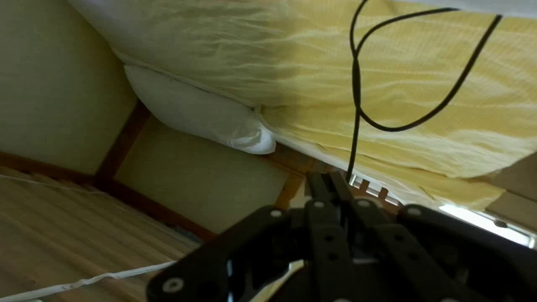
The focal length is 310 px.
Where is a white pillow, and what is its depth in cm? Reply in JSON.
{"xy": [198, 112], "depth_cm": 124.9}
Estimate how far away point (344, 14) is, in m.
0.516
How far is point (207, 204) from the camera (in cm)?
150.4
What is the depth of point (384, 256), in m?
0.094
